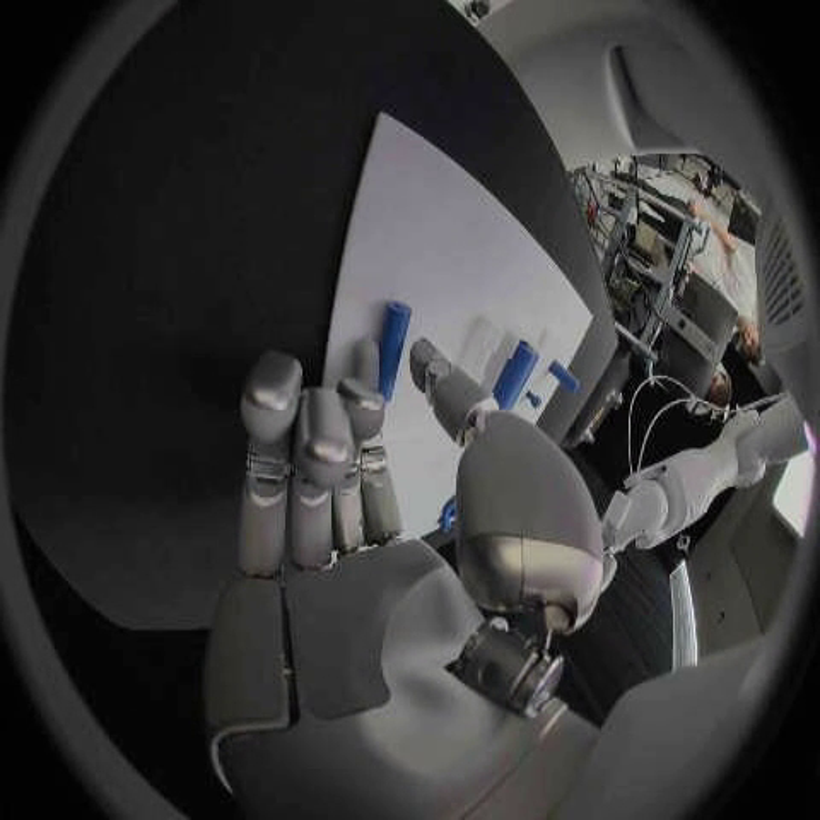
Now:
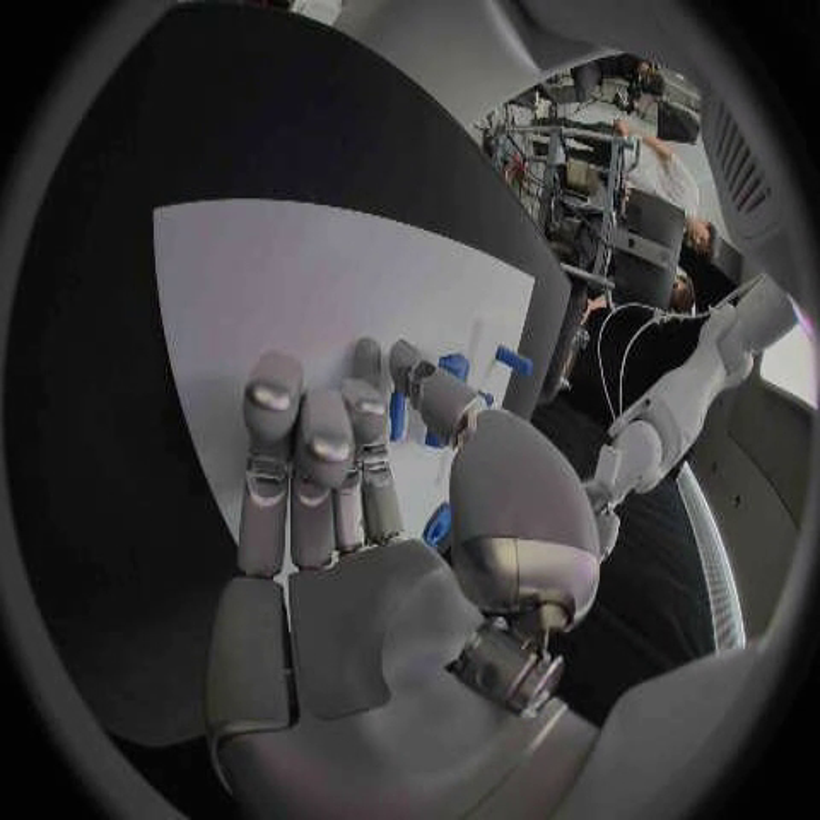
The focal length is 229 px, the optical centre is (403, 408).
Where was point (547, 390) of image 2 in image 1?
[571, 435]
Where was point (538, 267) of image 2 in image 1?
[597, 307]
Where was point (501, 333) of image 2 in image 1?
[557, 349]
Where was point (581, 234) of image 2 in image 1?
[636, 299]
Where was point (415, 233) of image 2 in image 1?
[525, 234]
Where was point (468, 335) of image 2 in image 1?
[536, 335]
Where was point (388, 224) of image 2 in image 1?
[512, 219]
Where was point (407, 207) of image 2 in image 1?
[525, 213]
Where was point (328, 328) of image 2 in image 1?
[458, 272]
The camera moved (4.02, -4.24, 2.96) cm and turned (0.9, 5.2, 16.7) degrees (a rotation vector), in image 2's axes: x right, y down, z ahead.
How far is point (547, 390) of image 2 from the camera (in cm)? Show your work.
Same point in image 1: (571, 435)
Lens distortion: too large to triangulate
Depth ≈ 125.6 cm
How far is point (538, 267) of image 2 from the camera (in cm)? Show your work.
Same point in image 1: (597, 307)
Lens distortion: too large to triangulate
Depth ≈ 29.3 cm
